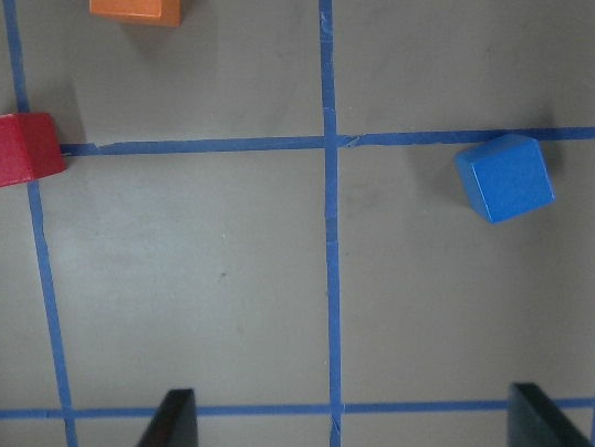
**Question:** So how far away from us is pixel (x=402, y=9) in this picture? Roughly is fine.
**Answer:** 383 millimeters

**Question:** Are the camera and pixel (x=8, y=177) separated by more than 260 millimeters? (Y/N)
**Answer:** Y

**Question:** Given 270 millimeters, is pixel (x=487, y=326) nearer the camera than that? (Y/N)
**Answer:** N

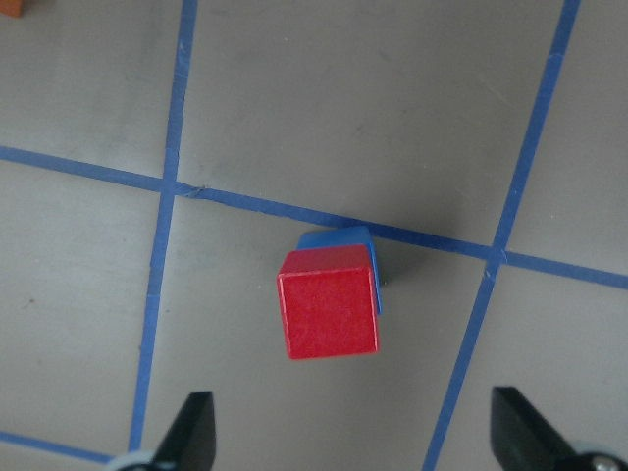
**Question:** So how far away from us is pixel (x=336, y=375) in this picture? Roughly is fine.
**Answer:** 349 millimeters

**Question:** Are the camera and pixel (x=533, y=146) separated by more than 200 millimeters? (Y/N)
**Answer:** Y

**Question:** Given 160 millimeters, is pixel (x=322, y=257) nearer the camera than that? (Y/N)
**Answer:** N

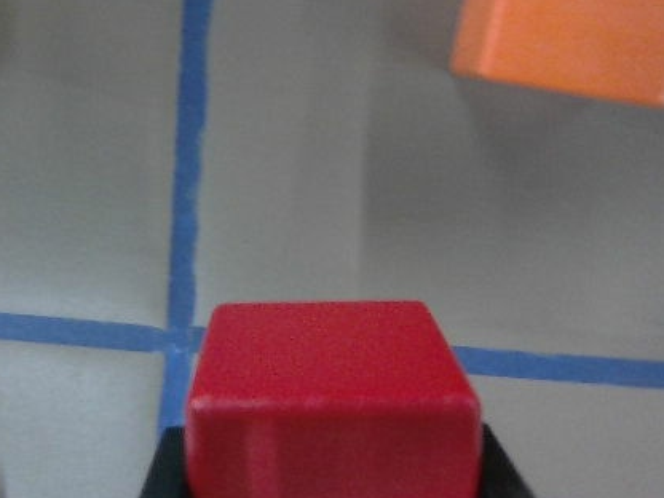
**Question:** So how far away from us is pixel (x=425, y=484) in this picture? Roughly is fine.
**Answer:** 130 millimeters

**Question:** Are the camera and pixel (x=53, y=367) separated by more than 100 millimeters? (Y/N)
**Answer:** Y

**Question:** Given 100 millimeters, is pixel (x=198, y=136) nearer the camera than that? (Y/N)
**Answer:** N

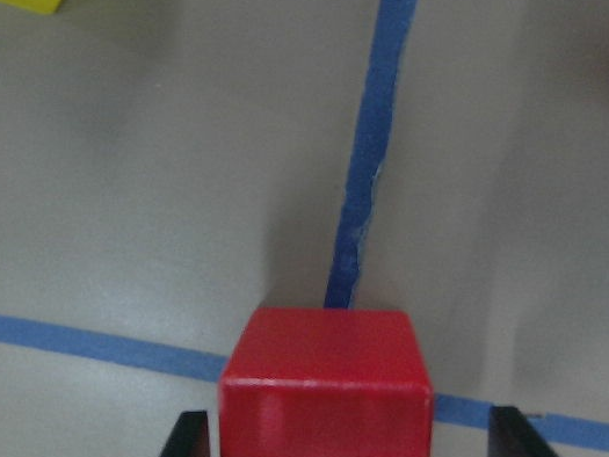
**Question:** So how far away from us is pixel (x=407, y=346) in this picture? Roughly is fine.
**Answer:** 140 millimeters

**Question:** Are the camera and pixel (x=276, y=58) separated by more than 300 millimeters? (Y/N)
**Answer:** N

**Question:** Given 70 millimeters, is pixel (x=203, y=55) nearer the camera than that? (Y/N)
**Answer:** N

